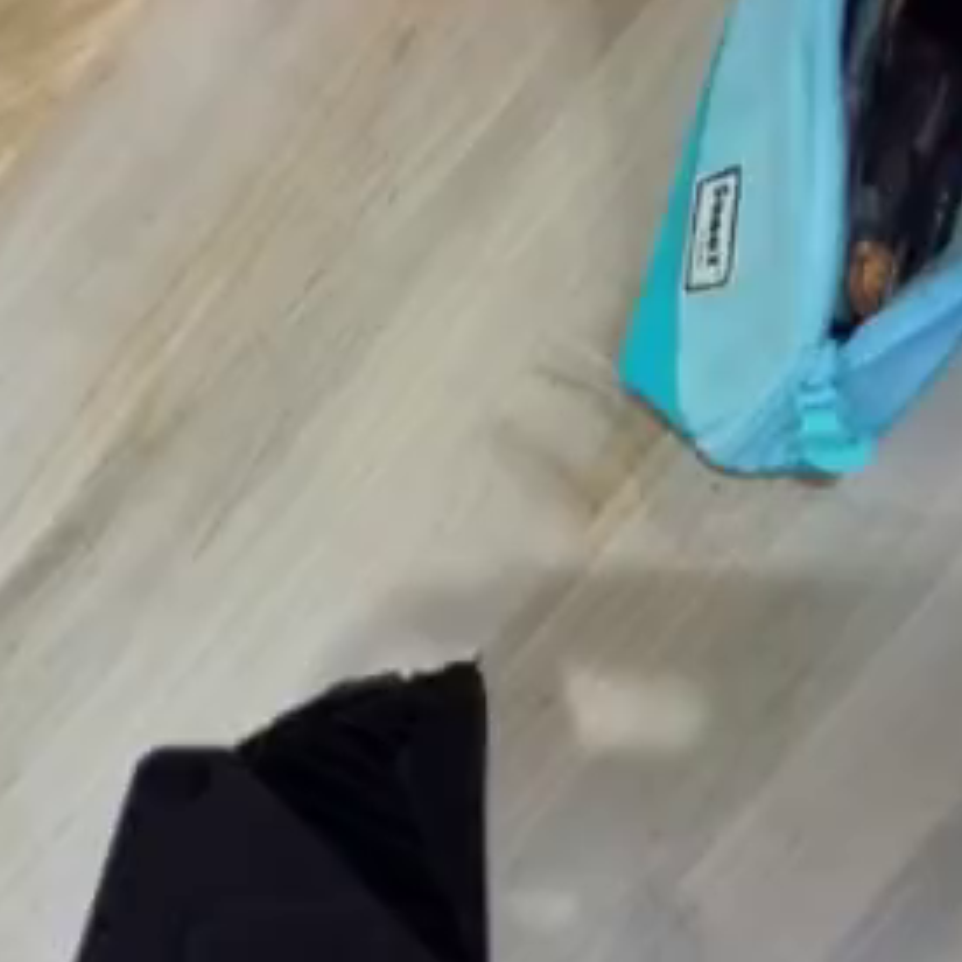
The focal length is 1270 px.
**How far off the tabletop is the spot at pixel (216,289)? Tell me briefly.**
Its height is 0.0cm.

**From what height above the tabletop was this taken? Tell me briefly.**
The camera is at 39.2cm.

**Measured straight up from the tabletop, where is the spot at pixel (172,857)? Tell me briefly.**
Its height is 28.3cm.

